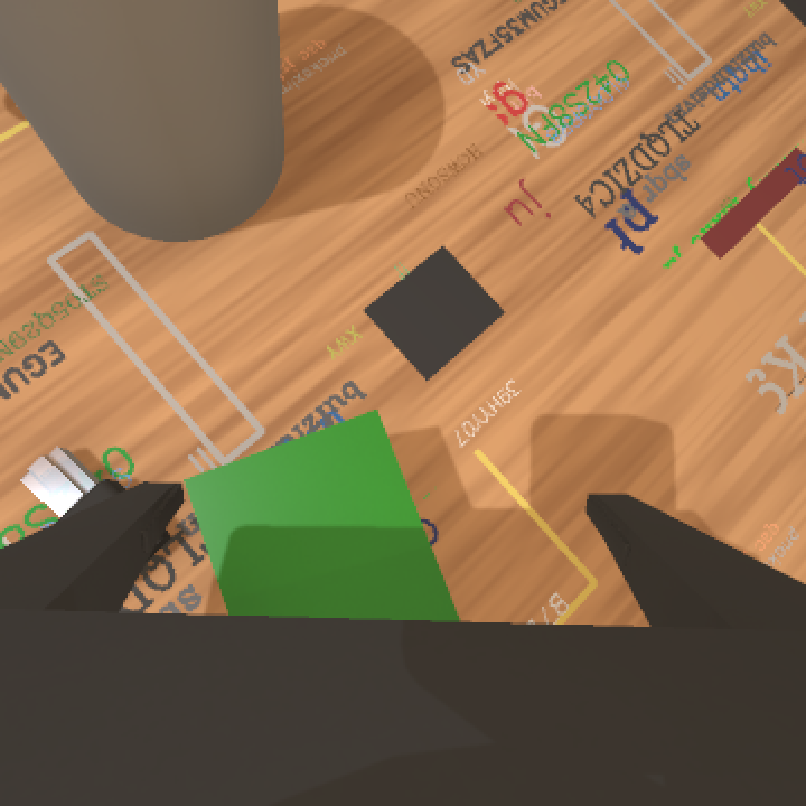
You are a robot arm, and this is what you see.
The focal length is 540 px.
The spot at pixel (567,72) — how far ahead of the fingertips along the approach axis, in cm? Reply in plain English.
To be level with the spot at pixel (567,72), the gripper must still advance 12.2 cm.
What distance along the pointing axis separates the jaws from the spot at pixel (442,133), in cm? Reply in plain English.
In the gripper's forward direction, the gap from the tips to the spot at pixel (442,133) measures 10.1 cm.
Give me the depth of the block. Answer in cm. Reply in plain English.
The camera sees the block at a depth of 10.2 cm.
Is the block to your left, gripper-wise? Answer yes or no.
Yes
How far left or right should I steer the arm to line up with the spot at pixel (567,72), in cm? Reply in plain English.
I need to move sideways to line up with the spot at pixel (567,72), and the move is 6.6 cm right.
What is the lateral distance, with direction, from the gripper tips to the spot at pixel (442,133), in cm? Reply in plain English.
Measured sideways from the fingers, the position of the spot at pixel (442,133) is 1.9 cm right.
